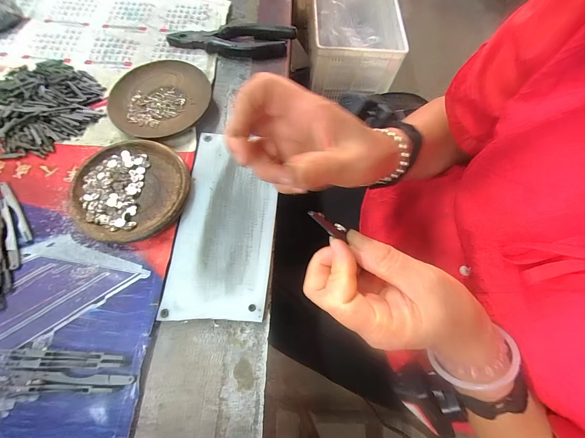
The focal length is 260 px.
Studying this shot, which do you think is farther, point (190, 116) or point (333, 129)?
point (190, 116)

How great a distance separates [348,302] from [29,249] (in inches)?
12.05

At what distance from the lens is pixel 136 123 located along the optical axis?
30.2cm

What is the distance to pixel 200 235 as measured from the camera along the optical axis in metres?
0.256

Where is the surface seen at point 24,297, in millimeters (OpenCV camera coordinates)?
(-245, 71, 238)

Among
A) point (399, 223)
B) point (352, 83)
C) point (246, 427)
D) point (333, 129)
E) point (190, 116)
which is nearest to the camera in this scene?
point (333, 129)

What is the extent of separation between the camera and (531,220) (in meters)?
0.203

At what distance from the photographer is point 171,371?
22.1cm

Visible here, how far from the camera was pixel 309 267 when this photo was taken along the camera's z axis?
0.189 m

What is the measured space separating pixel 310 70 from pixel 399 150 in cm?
107.7

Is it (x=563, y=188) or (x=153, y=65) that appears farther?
(x=153, y=65)

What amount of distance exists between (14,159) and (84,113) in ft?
0.284

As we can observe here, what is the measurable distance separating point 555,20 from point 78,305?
437 mm

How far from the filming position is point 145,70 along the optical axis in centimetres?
32.8

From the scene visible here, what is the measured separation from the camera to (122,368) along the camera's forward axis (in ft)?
0.708

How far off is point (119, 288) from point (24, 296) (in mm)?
84

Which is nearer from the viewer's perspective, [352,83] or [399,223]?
[399,223]

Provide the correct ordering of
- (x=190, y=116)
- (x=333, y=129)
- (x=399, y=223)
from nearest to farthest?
(x=333, y=129)
(x=190, y=116)
(x=399, y=223)

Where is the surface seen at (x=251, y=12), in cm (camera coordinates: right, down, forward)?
(-6.2, -31.1, 39.3)

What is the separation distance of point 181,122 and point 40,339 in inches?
9.76

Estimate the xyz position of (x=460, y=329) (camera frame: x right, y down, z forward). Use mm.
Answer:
(105, 69, 164)

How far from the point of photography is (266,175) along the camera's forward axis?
0.665ft

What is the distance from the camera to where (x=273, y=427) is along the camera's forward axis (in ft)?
2.400
